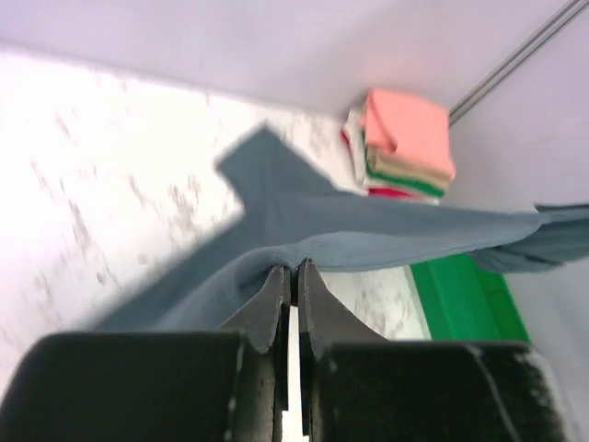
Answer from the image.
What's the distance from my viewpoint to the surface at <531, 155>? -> About 85.1 cm.
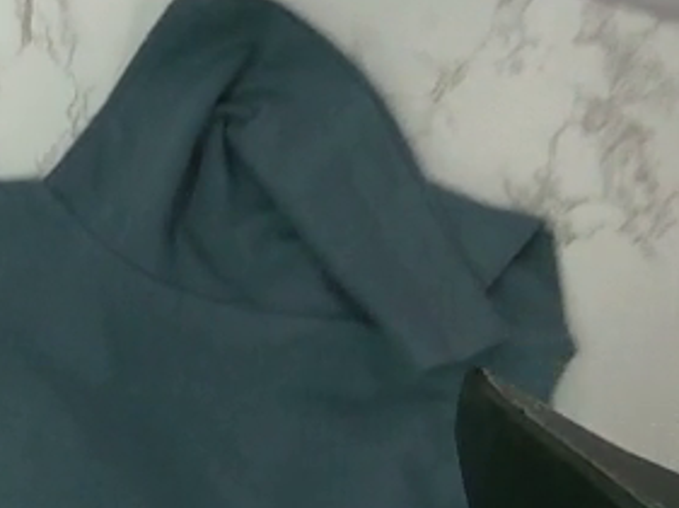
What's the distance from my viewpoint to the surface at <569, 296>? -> About 37.7 cm.
